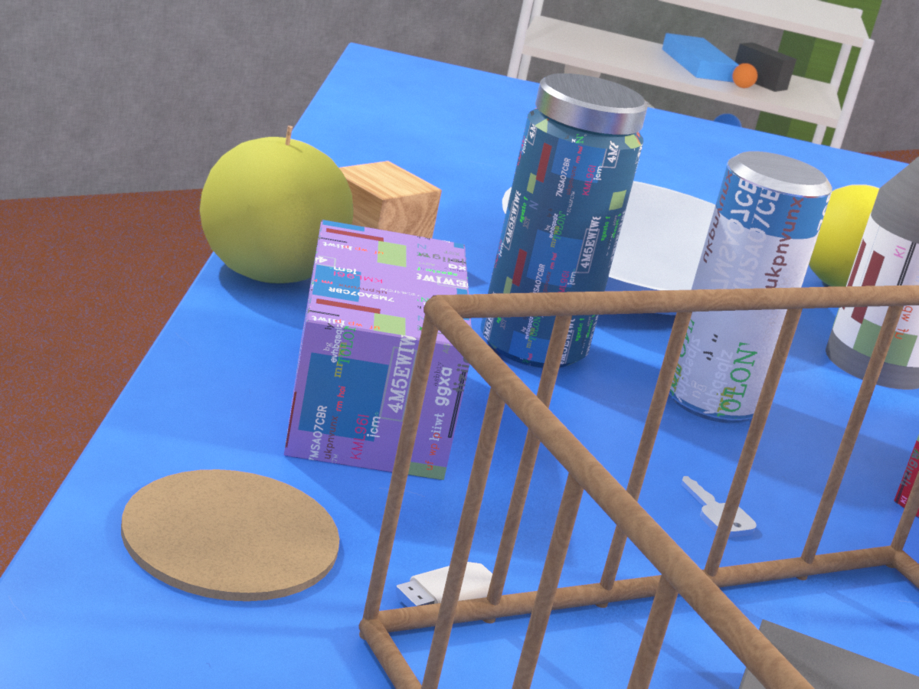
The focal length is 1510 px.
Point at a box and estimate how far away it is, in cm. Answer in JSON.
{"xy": [375, 351], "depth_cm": 65.2}
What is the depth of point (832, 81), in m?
2.814
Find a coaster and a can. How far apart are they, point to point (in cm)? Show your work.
Coaster: pixel (230, 535), depth ~ 60.4 cm
Can: pixel (747, 254), depth ~ 74.7 cm
Gap in the image plane ~ 26.3 cm
Depth gap = 74.7 - 60.4 = 14.3 cm
Distance = sqrt(gap in the image plane**2 + depth gap**2) = sqrt(26.3**2 + 14.3**2) = 29.9 cm
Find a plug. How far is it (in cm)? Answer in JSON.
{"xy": [434, 584], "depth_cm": 59.5}
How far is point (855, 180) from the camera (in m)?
1.237
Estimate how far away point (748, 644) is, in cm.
36.4
